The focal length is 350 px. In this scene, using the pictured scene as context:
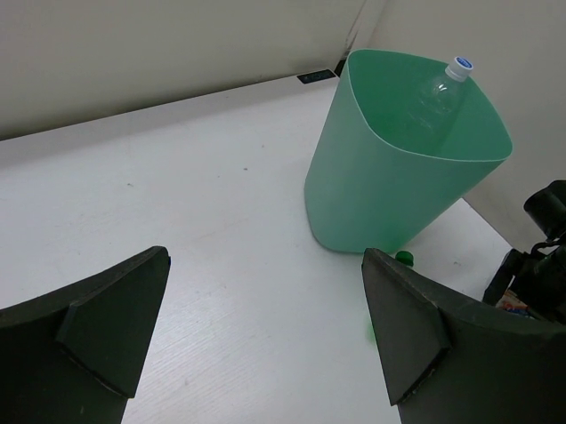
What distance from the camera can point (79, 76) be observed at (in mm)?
576

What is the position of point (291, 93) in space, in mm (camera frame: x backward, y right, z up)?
(-813, 19, 275)

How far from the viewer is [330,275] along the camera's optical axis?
56.9 cm

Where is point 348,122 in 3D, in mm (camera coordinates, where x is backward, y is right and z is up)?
(-429, 80, 110)

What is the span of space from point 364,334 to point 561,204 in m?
0.32

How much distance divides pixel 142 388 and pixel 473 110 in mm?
578

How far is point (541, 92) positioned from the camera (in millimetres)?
624

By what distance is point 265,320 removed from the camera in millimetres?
502

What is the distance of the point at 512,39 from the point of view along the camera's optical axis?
0.63 meters

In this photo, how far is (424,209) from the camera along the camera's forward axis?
474 millimetres

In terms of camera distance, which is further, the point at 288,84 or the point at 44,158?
the point at 288,84

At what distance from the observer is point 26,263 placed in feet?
1.53

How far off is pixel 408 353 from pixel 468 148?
1.585ft

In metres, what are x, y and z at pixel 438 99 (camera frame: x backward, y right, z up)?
(-0.524, 0.232, 0.169)

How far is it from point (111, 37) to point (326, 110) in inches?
17.91

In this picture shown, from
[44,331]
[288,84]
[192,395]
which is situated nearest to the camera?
[44,331]

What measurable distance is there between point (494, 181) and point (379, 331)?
0.76 m

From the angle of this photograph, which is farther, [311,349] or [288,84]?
[288,84]

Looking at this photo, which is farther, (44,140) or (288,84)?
(288,84)

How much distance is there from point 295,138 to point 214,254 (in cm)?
31.8

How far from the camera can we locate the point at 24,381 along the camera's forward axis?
67 millimetres

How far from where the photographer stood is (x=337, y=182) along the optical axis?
19.00 inches

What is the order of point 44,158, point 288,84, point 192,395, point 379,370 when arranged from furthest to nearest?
point 288,84, point 44,158, point 379,370, point 192,395
